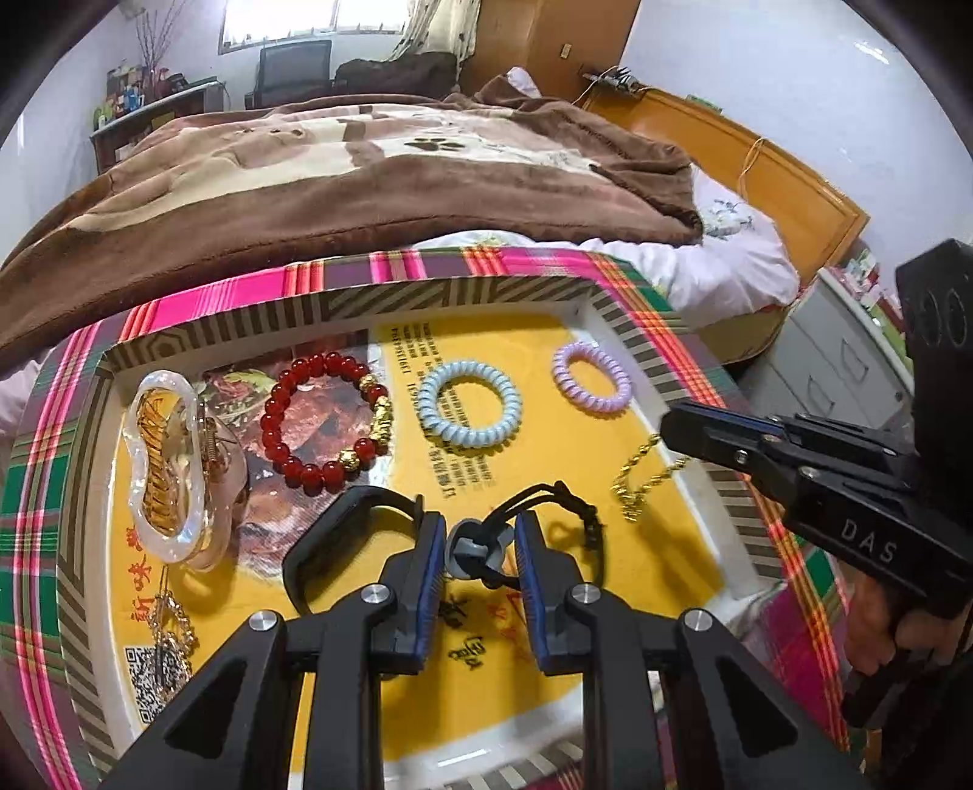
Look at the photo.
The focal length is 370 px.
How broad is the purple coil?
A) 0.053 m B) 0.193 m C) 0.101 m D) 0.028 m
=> A)
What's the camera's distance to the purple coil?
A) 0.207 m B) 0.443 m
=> A)
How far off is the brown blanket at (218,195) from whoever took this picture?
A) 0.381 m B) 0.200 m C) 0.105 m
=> A)
